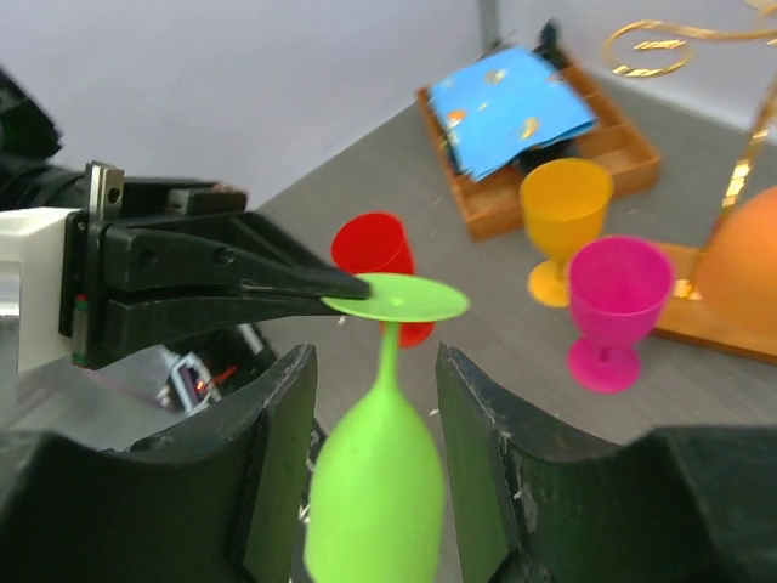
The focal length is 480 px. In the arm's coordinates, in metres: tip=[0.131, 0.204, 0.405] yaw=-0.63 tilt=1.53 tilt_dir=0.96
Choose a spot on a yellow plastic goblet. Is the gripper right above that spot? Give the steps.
Yellow plastic goblet: pixel (565, 193)
Going straight down, the gripper lands at: (487, 558)
Error right in the image ≈ 0.137 m
Error up in the image ≈ 0.324 m
Image right, in the arm's axes = (cos(yaw), sin(yaw)) = (cos(-0.63), sin(-0.63)) = (0.808, -0.589)
Image up, in the arm's axes = (-sin(yaw), cos(yaw)) = (0.589, 0.808)
Move = error right × image right + error up × image up = 0.137 × (0.808, -0.589) + 0.324 × (0.589, 0.808) = (0.302, 0.181) m
Goal = tip + move = (0.131, 0.204) + (0.302, 0.181) = (0.433, 0.385) m
Length of the move = √(0.302² + 0.181²) = 0.352 m
Lined up (within 0.02 m)? 0.352 ≥ 0.02, so no
